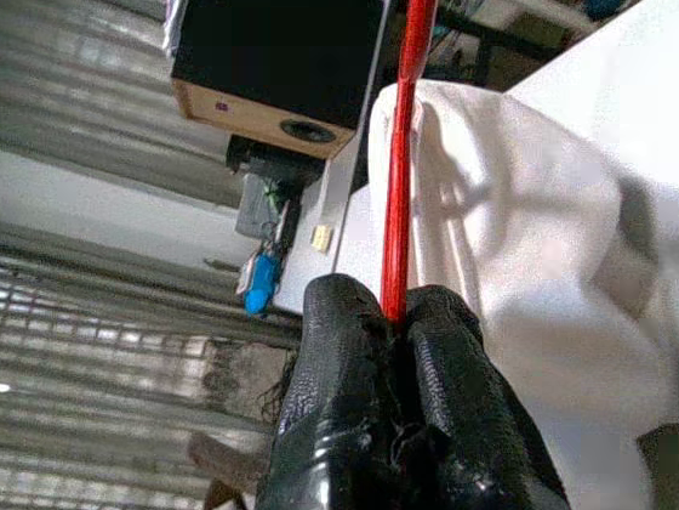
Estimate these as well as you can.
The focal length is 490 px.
How far from the camera would you say the spot at pixel (677, 340) is?
=> 191mm
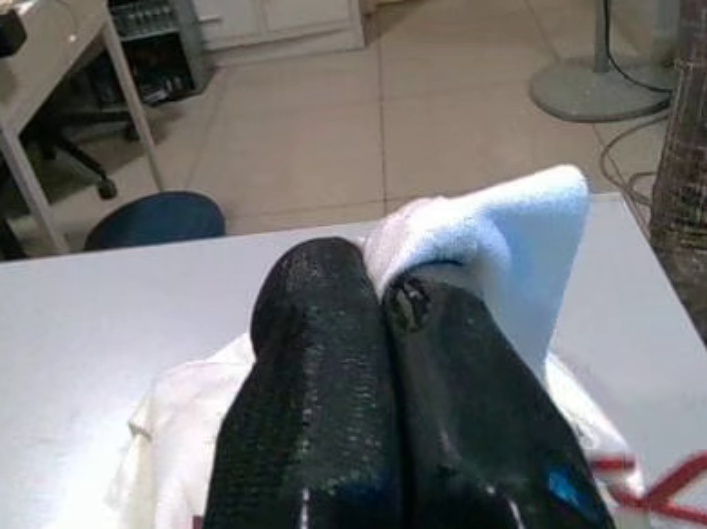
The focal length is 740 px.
How far from the camera would you say the pinched white cloth located at (503, 236) is?
=> 92mm
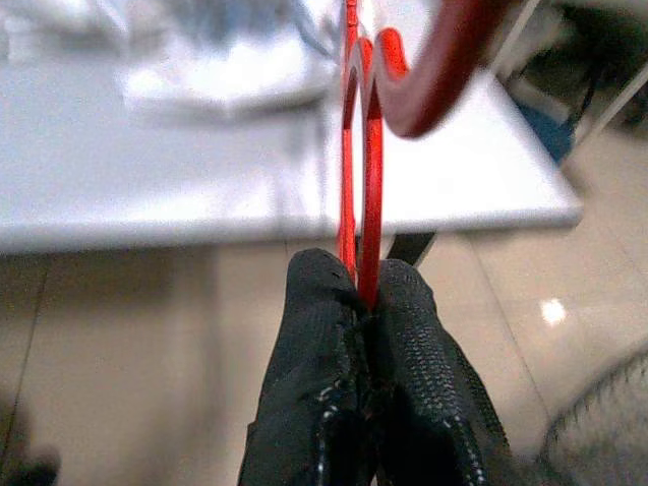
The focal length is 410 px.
How far from the camera would you say the spot at pixel (330, 330) is?
=> 64mm
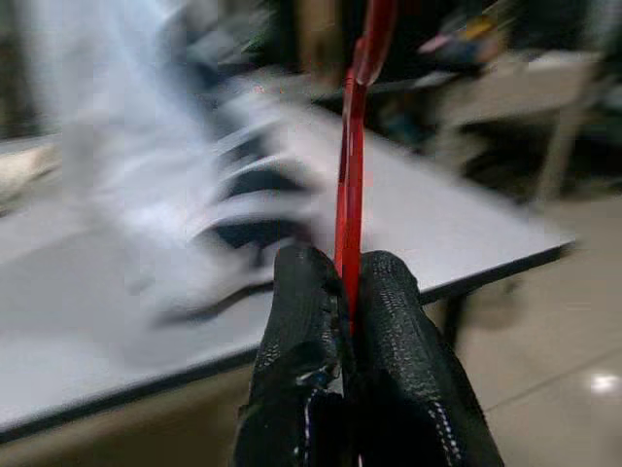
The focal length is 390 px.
How far from the camera would you say the spot at pixel (247, 179) is?
=> 293mm
